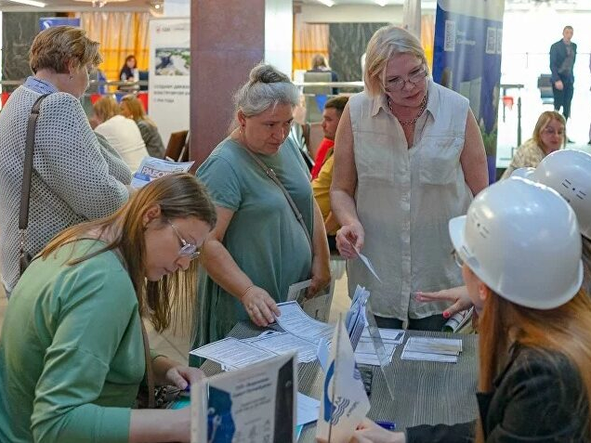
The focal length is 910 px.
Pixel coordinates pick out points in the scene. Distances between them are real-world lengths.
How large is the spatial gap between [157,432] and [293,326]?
0.81m

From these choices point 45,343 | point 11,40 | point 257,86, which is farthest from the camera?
point 11,40

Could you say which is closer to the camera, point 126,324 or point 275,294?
point 126,324

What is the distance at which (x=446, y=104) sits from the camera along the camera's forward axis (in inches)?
108

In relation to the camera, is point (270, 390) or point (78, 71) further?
point (78, 71)

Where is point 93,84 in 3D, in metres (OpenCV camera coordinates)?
(-2.26, -1.53, 10.26)

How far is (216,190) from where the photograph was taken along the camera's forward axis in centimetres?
252

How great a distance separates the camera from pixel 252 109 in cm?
254

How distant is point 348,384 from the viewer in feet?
5.08

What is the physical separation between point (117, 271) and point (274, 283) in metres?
0.93

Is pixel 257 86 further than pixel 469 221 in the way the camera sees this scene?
Yes

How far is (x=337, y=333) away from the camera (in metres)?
1.47

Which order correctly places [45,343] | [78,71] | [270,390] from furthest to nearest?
[78,71] → [45,343] → [270,390]

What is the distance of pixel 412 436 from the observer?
1.64 metres

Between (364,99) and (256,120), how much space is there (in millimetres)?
404

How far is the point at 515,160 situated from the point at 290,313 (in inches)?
143

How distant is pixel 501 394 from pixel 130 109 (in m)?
6.89

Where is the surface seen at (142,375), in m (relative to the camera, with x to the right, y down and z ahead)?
(-0.30, 0.31, 1.82)

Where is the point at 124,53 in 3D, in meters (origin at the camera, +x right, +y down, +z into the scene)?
(-4.44, -4.35, 23.68)

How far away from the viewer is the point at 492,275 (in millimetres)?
1425

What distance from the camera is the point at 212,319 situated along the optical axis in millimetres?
2671

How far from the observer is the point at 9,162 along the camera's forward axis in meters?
2.85

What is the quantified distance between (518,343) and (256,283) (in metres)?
1.28
